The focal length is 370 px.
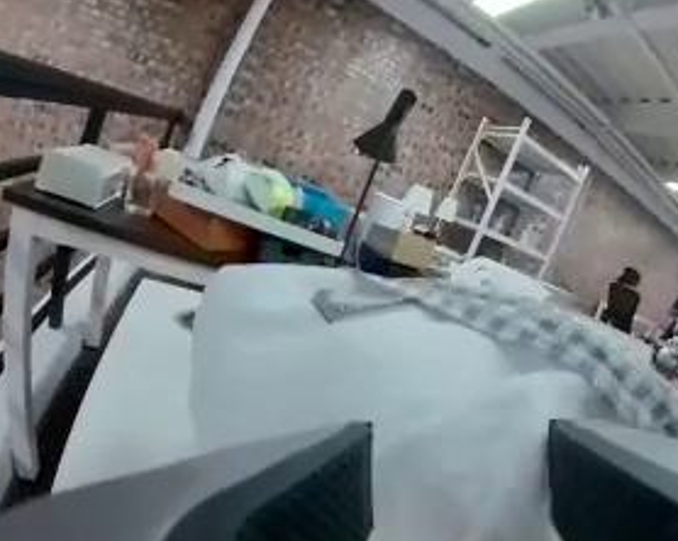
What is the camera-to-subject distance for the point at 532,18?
7.749 ft

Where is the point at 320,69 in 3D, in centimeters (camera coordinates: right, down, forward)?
(-20.7, -157.1, 274.3)

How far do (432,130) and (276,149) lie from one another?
1.370 metres

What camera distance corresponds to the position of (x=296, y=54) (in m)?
2.670

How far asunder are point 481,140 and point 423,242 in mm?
2732

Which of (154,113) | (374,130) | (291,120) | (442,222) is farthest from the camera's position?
(442,222)

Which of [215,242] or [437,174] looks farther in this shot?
[437,174]

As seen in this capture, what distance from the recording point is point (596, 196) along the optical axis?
12.416 feet

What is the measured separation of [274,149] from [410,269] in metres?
2.228

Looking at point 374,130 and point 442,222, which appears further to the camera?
point 442,222

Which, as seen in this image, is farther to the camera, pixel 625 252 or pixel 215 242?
pixel 625 252

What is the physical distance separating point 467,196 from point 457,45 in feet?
4.680

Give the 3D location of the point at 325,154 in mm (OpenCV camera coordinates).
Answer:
(-132, -934, 2973)

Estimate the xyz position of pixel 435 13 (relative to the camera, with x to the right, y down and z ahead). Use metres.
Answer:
(0.712, -2.235, 2.701)

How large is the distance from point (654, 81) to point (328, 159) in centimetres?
309.2

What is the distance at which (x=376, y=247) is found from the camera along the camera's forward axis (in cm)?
104.9

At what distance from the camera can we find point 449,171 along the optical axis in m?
3.264

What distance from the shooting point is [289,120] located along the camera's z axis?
2.828 meters

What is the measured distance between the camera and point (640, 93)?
2.611 metres

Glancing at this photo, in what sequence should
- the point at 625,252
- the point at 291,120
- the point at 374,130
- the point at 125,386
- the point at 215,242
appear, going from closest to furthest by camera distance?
the point at 125,386, the point at 215,242, the point at 374,130, the point at 291,120, the point at 625,252

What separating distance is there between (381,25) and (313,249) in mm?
2725

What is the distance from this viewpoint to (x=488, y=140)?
3144 mm

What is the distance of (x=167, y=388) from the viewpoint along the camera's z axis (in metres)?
0.358
